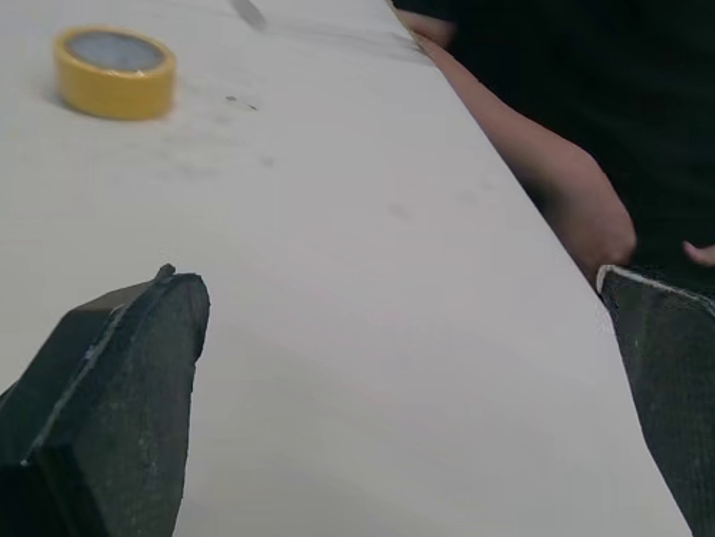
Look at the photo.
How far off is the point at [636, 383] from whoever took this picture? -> Estimated at 8.7 centimetres.
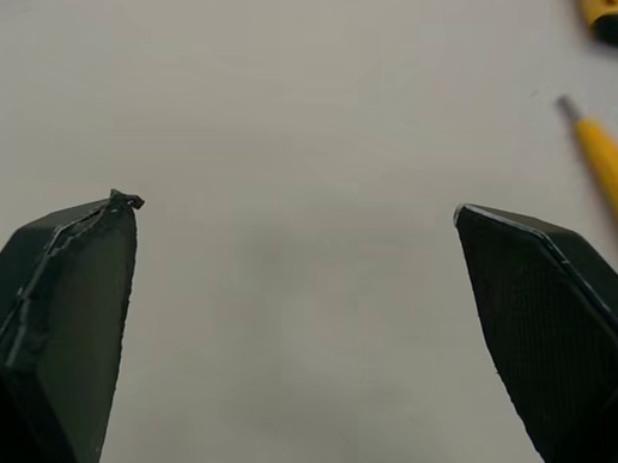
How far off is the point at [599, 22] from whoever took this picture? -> Estimated at 22.9 centimetres.
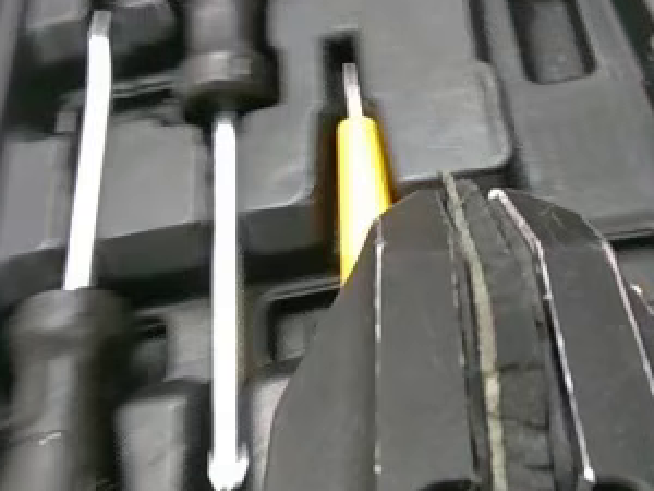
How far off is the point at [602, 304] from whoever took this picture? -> Estimated at 6.7 centimetres.
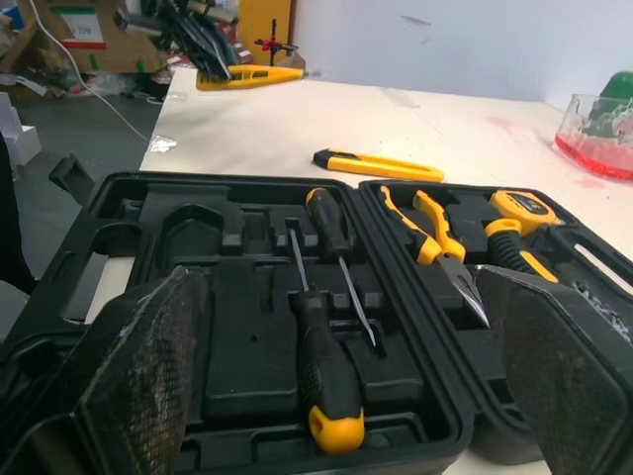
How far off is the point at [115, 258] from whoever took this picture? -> Estimated at 24.9 centimetres.
